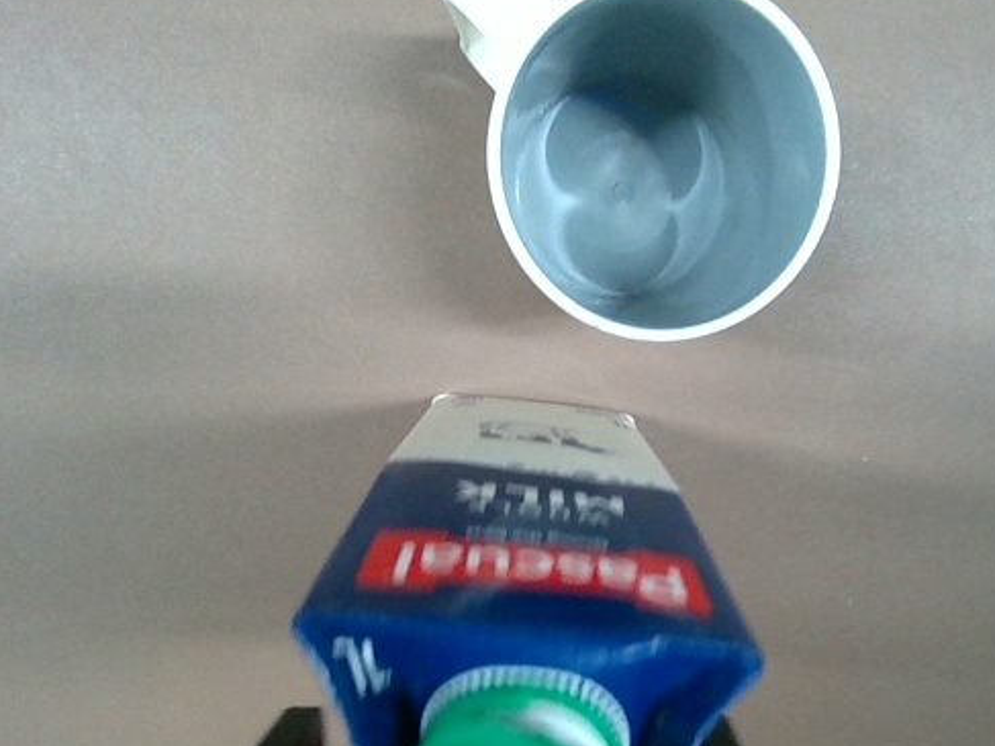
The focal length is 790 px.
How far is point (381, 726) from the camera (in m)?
0.117
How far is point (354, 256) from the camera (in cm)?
27.8
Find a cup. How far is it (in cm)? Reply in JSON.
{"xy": [665, 129], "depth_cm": 26.9}
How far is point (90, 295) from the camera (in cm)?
27.9
